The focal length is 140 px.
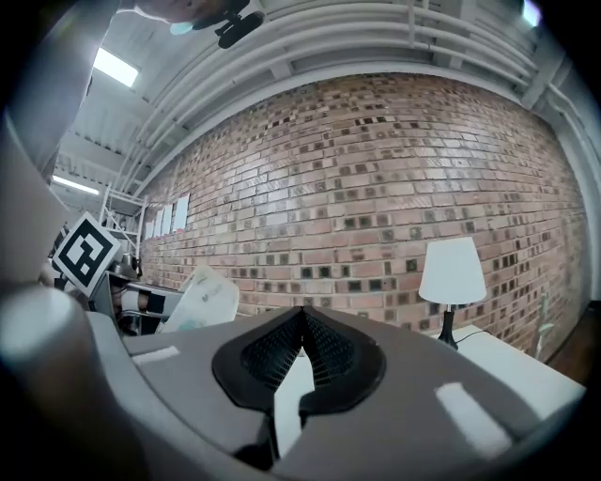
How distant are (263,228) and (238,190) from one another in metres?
0.306

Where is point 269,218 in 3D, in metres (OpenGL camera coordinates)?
(-0.158, 0.090, -0.650)

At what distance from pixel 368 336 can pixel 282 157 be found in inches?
31.59

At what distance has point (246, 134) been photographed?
833 mm

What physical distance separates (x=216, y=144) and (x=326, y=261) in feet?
4.121

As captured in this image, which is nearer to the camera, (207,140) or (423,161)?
(423,161)

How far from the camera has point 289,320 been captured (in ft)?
0.290

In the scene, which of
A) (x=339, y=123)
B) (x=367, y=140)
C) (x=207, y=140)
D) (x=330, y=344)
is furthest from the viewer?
(x=207, y=140)

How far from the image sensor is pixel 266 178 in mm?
697

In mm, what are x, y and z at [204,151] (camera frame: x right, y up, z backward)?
(-874, 763, -992)

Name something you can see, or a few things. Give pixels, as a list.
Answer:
- lamp (453, 283)

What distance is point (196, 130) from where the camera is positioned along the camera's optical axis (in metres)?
1.207

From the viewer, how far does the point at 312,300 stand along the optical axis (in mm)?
532

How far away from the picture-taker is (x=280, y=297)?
0.575 meters

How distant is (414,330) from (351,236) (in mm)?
442

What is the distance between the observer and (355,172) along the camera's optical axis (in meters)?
0.554

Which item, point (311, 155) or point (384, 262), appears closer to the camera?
point (384, 262)

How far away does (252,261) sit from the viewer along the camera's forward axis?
644mm
